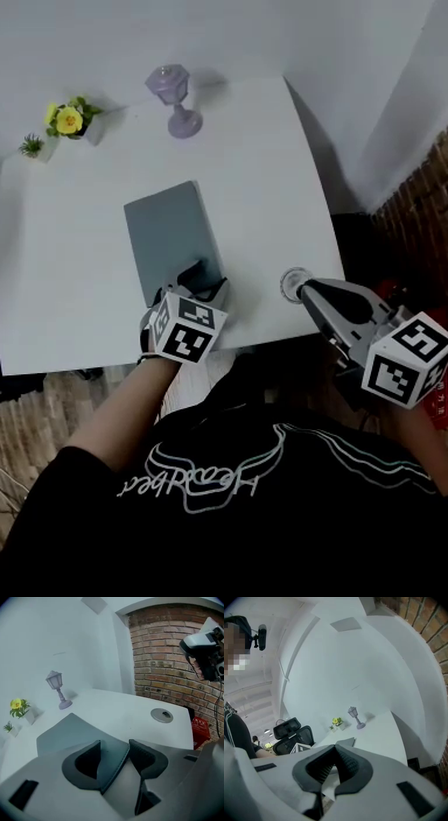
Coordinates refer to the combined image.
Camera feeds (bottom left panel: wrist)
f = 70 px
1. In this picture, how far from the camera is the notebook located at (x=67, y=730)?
Roughly 15.1 cm from the viewpoint.
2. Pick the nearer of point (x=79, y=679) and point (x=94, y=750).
Pretty sure it's point (x=94, y=750).
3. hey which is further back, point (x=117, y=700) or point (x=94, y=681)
Point (x=94, y=681) is further away.
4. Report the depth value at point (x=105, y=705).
Maybe 25.6 cm.
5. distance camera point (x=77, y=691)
44.4 cm or so.
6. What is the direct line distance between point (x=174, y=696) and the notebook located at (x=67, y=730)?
Somewhere around 73.1 cm.
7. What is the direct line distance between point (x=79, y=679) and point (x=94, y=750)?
Around 48.8 cm.
